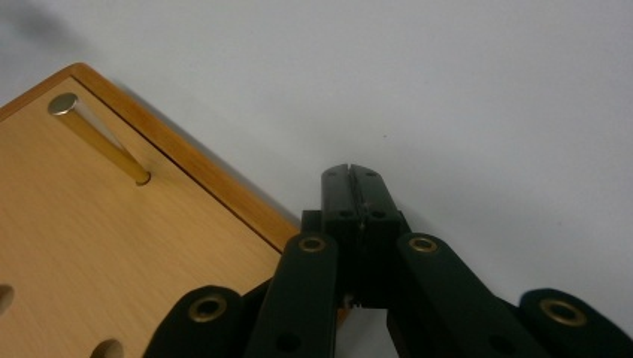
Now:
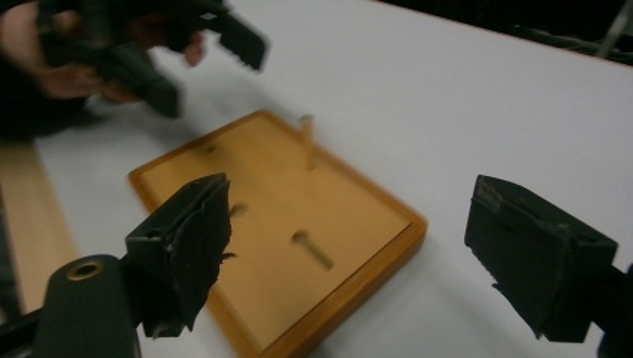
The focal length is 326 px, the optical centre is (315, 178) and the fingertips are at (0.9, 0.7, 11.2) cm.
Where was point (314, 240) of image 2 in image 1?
out of view
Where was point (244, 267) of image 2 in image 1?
out of view
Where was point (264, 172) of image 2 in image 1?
[61, 199]
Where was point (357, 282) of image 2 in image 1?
out of view
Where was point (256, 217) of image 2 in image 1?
[23, 315]
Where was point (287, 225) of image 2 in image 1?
[84, 329]
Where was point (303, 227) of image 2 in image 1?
[114, 334]
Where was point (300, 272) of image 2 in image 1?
out of view
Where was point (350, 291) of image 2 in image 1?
out of view
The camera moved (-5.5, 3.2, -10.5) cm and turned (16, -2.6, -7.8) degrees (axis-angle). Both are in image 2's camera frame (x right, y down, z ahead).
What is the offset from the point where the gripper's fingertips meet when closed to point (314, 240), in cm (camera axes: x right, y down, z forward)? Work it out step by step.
Match in image 1: out of view, so can't triangulate
Estimated depth ~ 18.0 cm
Right of the camera = (x - centre x) * depth / focal length = (314 - 315) * 18.0 / 326 = -0.1 cm
Down from the camera = (y - centre y) * depth / focal length = (240 - 178) * 18.0 / 326 = 3.4 cm
Offset = (right, down, depth) - fingertips = (-0.1, 3.4, 18.0) - (0.9, 0.7, 11.2) = (-1.0, 2.7, 6.8) cm
Would the fingertips close on that exact spot? no
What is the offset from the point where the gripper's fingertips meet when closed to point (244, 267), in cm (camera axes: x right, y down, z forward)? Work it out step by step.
Match in image 1: out of view, so can't triangulate
Estimated depth ~ 17.0 cm
Right of the camera = (x - centre x) * depth / focal length = (244 - 315) * 17.0 / 326 = -3.7 cm
Down from the camera = (y - centre y) * depth / focal length = (267 - 178) * 17.0 / 326 = 4.6 cm
Offset = (right, down, depth) - fingertips = (-3.7, 4.6, 17.0) - (0.9, 0.7, 11.2) = (-4.6, 3.9, 5.8) cm
Would the fingertips close on that exact spot? no
